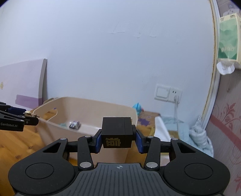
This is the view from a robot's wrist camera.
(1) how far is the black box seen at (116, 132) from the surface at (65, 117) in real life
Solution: Roughly 38.8 cm.
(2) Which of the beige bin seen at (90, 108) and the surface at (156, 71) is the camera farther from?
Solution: The surface at (156, 71).
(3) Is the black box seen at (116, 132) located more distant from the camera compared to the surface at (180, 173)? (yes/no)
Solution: Yes.
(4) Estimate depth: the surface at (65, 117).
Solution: Roughly 43.4 cm.
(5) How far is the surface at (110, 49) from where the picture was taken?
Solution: Roughly 60.3 cm.
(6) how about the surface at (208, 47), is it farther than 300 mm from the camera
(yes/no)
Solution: Yes.
